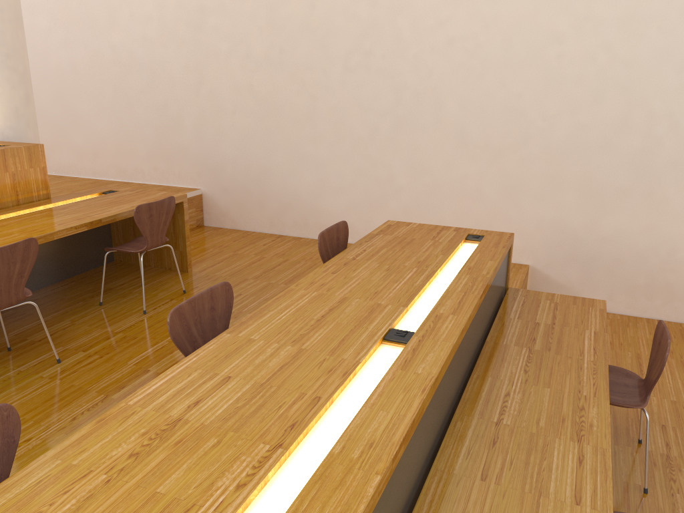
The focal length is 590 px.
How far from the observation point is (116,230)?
4.71 m

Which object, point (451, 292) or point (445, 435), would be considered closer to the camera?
point (445, 435)

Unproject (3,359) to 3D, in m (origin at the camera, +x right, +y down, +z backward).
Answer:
(-1.80, 0.55, -3.14)

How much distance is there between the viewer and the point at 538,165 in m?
4.59

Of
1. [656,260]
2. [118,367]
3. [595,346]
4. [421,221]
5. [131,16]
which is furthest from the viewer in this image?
[131,16]

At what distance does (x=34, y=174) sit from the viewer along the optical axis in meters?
4.07

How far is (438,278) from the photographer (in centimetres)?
269

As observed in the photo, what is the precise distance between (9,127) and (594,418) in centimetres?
431

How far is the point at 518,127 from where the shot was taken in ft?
15.0

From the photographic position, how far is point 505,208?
4.77m

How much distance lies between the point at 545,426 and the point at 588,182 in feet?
9.55

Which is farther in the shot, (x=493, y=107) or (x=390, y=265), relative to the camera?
(x=493, y=107)

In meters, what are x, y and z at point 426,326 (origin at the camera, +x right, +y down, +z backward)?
(0.30, 0.25, -2.12)

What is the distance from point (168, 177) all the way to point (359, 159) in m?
2.08

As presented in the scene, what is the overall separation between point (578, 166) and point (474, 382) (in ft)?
8.94

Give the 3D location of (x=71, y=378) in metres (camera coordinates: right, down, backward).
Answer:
(-1.35, 0.61, -2.96)

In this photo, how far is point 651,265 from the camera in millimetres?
4465

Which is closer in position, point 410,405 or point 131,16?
point 410,405

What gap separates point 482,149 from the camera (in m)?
4.72

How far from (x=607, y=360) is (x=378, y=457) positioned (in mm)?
1581

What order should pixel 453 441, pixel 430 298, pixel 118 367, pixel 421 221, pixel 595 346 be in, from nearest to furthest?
pixel 453 441 < pixel 430 298 < pixel 595 346 < pixel 118 367 < pixel 421 221

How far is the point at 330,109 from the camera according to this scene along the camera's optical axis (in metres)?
5.12

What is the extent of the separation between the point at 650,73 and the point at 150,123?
442 cm
